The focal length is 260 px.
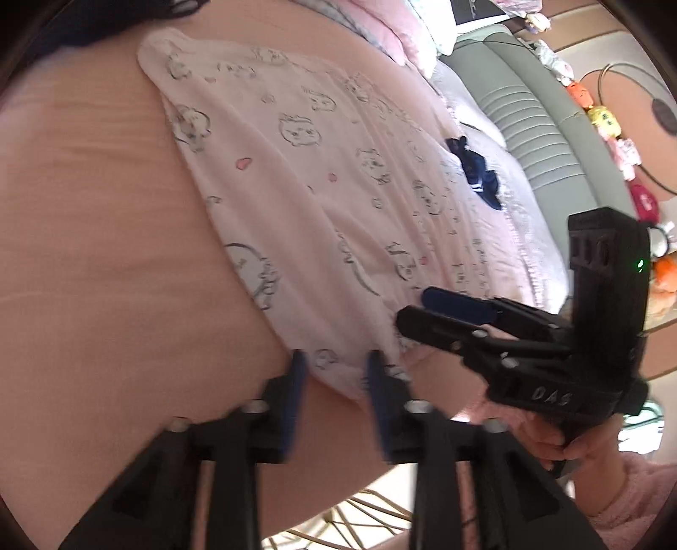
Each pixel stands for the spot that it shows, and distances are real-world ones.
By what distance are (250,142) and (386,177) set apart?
132 millimetres

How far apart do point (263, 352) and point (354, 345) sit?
0.158ft

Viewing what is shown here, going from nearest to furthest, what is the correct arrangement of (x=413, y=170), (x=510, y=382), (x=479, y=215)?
(x=510, y=382) < (x=413, y=170) < (x=479, y=215)

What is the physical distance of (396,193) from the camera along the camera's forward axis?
22.0cm

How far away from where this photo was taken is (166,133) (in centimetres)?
11.0

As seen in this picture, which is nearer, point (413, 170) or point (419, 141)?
point (413, 170)

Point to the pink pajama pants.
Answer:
[321, 203]

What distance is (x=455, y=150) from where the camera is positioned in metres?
0.41

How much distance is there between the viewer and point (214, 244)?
0.12m

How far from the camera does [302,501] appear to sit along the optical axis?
0.342ft

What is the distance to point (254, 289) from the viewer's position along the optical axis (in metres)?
0.12

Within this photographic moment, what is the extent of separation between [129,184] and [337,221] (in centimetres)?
12.7

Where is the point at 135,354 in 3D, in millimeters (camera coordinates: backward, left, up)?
(-83, 83, -27)

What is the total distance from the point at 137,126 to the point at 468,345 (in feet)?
0.73

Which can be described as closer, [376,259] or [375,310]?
[375,310]

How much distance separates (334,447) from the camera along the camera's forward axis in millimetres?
125

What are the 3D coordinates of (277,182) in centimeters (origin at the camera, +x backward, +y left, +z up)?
(-13.2, 3.1, 5.8)

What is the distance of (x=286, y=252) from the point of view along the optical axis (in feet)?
0.41
